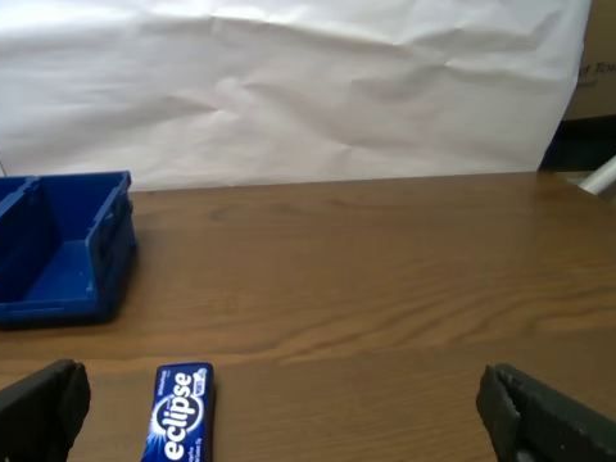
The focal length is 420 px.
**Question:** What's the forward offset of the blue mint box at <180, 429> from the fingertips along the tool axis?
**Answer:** 0.09 meters

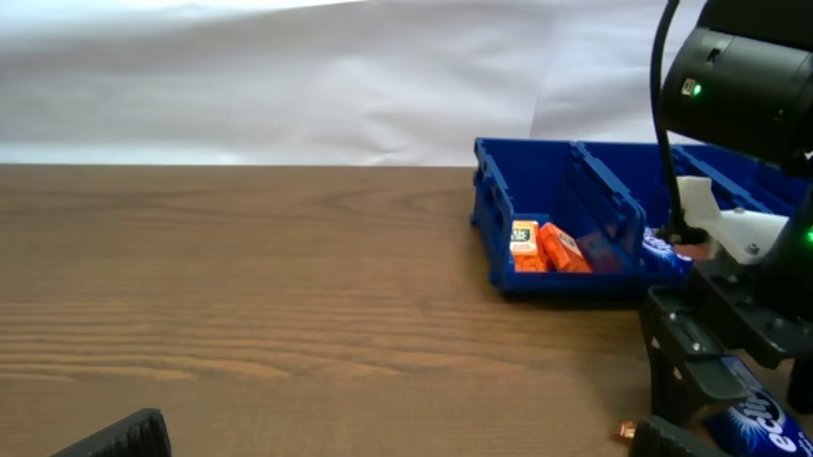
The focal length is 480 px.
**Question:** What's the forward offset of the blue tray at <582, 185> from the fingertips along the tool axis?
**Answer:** 0.36 meters

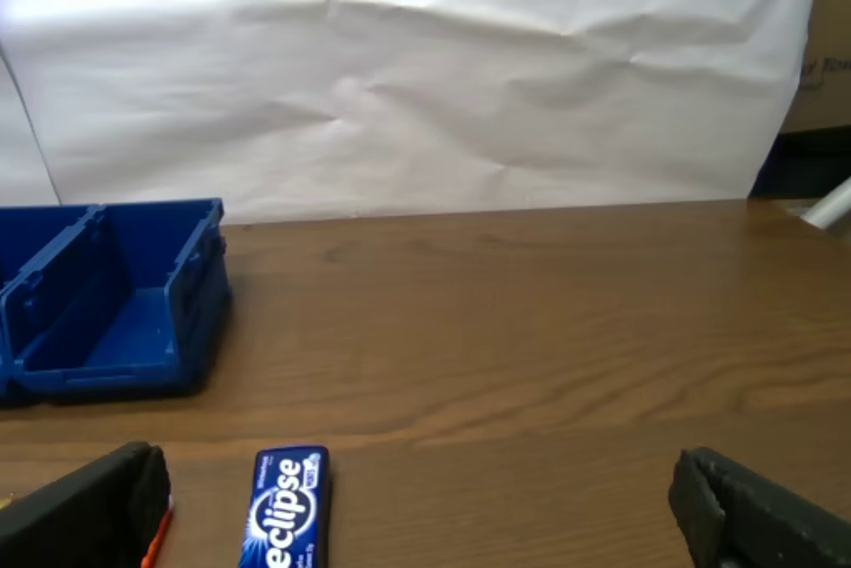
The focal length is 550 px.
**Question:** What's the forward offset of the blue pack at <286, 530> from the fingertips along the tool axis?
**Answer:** 0.09 meters

